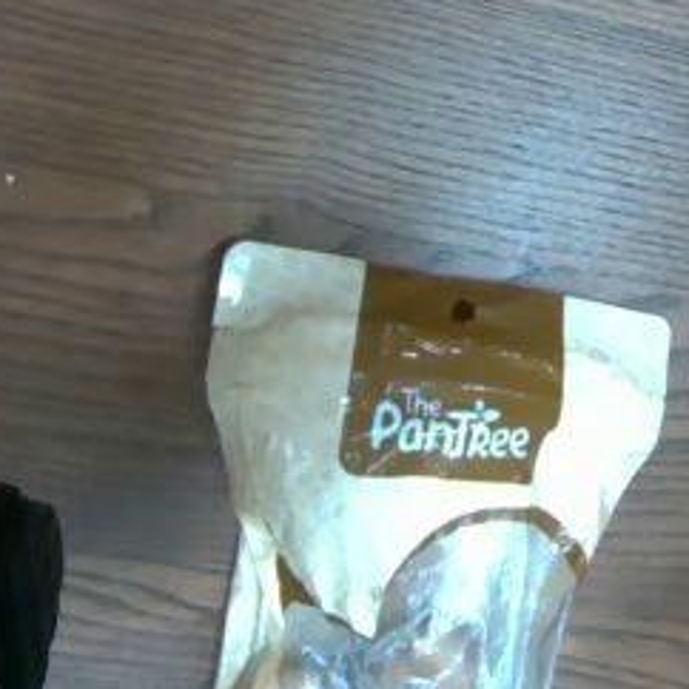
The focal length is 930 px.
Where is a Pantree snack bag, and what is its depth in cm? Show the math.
Position in the image: (437, 405)
Edges: (231, 480), (608, 520)
Size in pixels = sqrt((608 - 231)^2 + (520 - 480)^2) = 379 px
True size ≈ 12.6 cm
Depth = focal length * true size / size in pixels = 930 * 12.6 / 379 = 30.9 cm
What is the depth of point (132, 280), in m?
0.303
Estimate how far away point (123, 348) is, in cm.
30.3
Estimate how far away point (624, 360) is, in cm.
31.7
